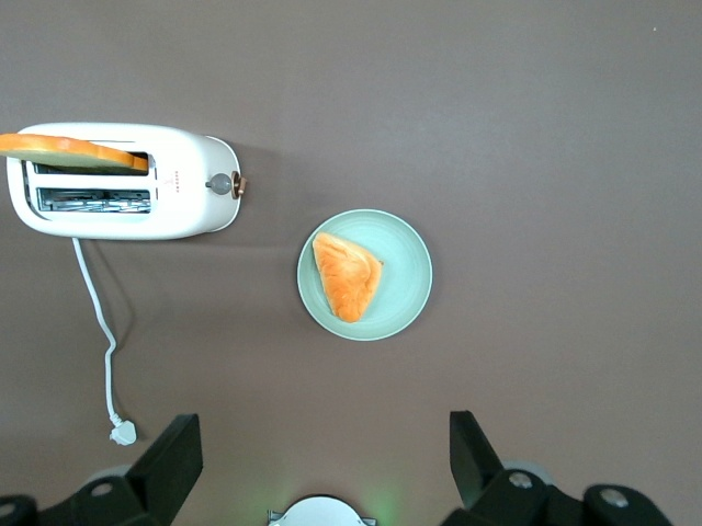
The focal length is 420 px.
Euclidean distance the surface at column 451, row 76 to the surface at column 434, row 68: 2.6 cm
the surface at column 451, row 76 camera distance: 60.0 cm
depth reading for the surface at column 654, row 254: 64.3 cm
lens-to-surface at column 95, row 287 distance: 64.8 cm
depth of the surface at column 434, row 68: 59.8 cm
